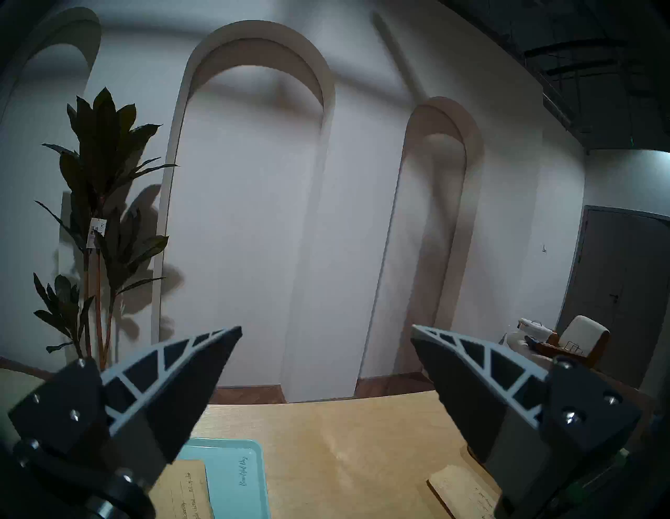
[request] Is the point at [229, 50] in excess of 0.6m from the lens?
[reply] Yes
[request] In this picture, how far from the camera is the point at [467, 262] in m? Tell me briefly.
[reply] Roughly 1.97m.
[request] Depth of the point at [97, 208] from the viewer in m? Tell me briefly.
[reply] The camera is 0.91m from the point at [97, 208].
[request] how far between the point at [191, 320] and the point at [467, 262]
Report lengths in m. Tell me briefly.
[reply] About 2.02m.
